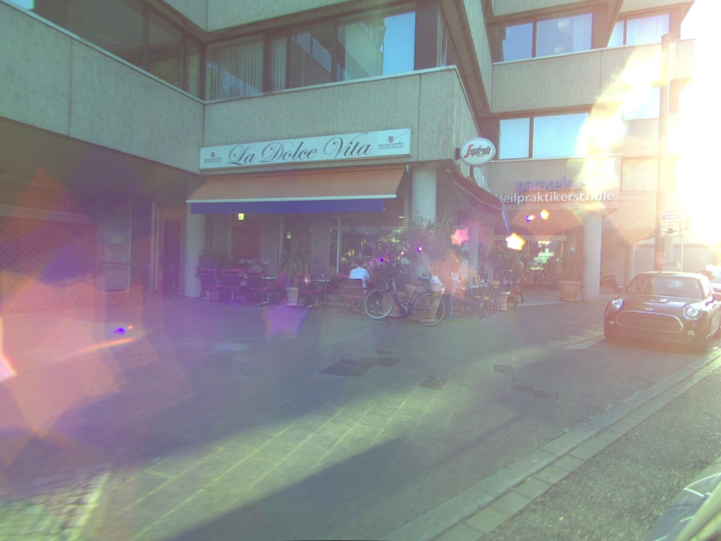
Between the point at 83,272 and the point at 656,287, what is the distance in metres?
16.5

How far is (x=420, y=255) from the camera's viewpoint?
10736 mm

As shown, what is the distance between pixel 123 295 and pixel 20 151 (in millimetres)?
4375

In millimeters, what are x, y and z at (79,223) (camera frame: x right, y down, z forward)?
(-9436, -1517, 14561)

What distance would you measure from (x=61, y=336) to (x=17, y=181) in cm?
657

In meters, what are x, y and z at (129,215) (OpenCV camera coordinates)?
(-7.28, -1.65, 13.72)

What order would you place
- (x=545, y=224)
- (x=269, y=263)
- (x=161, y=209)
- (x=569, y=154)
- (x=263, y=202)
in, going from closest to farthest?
(x=263, y=202), (x=269, y=263), (x=161, y=209), (x=569, y=154), (x=545, y=224)

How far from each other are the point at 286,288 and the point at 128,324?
16.1 ft

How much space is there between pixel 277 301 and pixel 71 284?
5815mm

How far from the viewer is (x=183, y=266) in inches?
557

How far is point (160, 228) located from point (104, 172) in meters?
6.13

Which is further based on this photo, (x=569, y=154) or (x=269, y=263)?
(x=569, y=154)

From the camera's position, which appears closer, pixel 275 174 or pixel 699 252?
pixel 275 174

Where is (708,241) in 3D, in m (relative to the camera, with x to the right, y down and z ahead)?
(27.16, -2.22, 36.45)

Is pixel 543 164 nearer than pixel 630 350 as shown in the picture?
No

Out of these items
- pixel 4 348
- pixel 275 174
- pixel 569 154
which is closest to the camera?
pixel 4 348

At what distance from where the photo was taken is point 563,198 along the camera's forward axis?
17920 millimetres

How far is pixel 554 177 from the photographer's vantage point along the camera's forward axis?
58.9 ft

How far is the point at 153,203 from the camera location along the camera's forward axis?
13.6m

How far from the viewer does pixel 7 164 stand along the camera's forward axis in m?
10.1

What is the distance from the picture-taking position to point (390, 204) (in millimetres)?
14191

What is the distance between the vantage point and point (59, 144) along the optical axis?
9.37 meters

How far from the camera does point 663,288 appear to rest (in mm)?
9539
